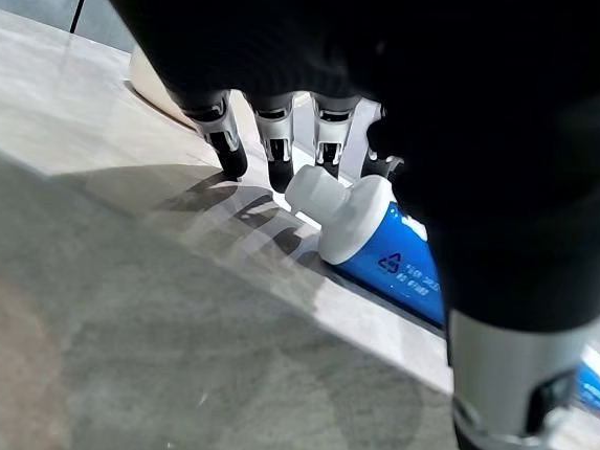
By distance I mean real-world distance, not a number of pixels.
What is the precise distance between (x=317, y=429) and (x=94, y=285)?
8.7 cm

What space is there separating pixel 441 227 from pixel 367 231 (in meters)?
0.097

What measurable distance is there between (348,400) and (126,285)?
0.081 m

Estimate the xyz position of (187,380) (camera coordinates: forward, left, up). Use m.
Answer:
(0.105, 0.036, -0.050)

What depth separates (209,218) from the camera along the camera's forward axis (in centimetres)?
11.7

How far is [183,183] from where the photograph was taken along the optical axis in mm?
131

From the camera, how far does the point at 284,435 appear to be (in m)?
0.113

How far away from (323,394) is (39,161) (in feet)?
0.354

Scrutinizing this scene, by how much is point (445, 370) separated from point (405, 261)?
0.050 m

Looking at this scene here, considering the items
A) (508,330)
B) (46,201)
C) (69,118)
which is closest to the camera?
(508,330)

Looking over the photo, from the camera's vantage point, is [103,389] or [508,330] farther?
[103,389]

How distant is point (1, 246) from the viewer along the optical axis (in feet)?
0.296

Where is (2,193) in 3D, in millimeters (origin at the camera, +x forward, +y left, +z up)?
(86, 76, 8)

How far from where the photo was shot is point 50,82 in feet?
0.399

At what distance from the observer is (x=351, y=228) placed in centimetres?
15.8

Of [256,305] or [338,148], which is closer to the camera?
[256,305]

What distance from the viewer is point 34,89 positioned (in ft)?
0.353

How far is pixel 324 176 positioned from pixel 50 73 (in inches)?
4.48

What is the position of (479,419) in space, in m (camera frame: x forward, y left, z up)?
(0.077, -0.043, -0.047)

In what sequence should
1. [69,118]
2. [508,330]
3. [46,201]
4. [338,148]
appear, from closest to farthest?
1. [508,330]
2. [46,201]
3. [69,118]
4. [338,148]

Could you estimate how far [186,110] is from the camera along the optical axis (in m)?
0.114

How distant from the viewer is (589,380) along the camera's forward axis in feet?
0.709

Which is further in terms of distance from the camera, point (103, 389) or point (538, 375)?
point (103, 389)
